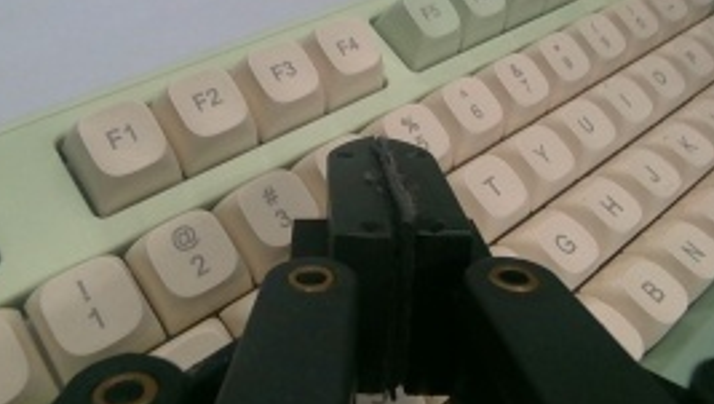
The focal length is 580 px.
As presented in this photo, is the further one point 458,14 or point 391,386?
point 458,14

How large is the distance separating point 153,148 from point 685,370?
0.113 m

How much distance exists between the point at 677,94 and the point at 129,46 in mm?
160

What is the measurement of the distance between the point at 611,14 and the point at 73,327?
0.545 ft

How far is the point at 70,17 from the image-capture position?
168mm

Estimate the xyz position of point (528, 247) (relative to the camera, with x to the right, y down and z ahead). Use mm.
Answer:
(37, 10, 128)

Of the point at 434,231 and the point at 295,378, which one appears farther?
the point at 434,231

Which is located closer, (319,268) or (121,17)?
(319,268)

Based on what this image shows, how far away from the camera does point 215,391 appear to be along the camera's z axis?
0.066 m

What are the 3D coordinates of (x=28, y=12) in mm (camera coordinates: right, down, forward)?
(-99, -57, 165)

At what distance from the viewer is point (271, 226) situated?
0.359 ft

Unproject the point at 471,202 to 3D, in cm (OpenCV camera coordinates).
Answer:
(2.5, 0.0, 12.9)

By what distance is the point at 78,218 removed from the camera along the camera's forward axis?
4.18 inches

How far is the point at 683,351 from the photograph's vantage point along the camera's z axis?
5.01 inches

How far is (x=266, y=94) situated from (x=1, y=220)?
0.185ft

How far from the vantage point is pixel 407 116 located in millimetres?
132

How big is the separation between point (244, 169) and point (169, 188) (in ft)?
0.052

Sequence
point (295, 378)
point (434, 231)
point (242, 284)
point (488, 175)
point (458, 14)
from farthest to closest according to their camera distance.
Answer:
point (458, 14)
point (488, 175)
point (242, 284)
point (434, 231)
point (295, 378)

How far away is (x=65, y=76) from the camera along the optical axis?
0.157m

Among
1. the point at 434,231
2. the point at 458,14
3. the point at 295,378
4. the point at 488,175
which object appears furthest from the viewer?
the point at 458,14

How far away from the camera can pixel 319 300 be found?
0.069 meters

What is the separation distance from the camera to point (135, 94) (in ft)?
0.382

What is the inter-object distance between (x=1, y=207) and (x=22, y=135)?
16 millimetres
